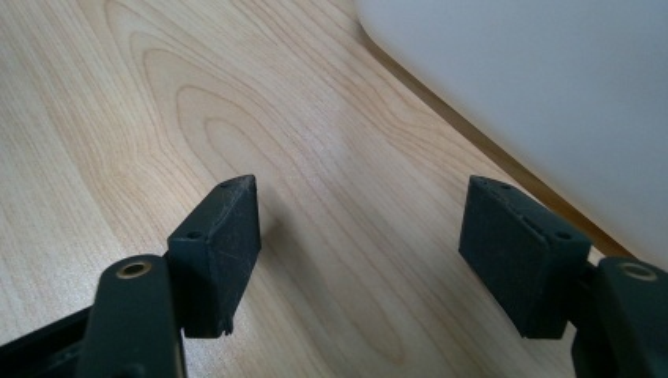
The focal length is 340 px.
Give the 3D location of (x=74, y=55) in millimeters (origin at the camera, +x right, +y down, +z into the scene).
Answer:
(-111, -57, 145)

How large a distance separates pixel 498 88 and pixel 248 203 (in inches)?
3.07

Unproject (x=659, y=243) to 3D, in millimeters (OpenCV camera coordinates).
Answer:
(81, 14, 84)

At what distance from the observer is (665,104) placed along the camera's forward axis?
0.070 meters

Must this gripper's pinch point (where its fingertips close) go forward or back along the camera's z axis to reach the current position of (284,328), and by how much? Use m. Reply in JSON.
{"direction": "back", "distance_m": 0.018}

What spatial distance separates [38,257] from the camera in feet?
0.338

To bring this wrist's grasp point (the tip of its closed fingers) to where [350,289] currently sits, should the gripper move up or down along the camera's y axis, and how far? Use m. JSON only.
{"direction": "down", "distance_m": 0.023}

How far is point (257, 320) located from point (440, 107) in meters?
0.099

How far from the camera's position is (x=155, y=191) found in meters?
0.114

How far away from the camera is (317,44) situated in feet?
0.489

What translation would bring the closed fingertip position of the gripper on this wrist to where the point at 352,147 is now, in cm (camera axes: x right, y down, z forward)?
(-0.2, -2.1, 1.1)

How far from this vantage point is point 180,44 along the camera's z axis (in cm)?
14.9

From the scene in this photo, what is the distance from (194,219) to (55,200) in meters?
0.073

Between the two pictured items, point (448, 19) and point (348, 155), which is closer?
point (448, 19)

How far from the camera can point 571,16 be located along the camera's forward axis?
75mm

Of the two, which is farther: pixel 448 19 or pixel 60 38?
pixel 60 38

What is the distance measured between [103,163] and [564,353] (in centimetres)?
15.4

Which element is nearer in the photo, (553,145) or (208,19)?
(553,145)

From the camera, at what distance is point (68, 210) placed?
4.35 inches

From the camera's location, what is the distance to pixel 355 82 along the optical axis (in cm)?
13.8

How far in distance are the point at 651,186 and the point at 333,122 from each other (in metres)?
0.092

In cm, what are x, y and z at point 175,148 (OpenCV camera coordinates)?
(-5.7, -1.4, 12.2)

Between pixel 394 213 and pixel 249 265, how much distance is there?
0.160 ft

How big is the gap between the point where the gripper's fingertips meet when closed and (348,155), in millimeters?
21

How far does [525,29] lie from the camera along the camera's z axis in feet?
0.276

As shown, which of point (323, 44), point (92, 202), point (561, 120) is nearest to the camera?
point (561, 120)

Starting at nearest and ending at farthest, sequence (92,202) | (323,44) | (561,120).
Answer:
(561,120) → (92,202) → (323,44)
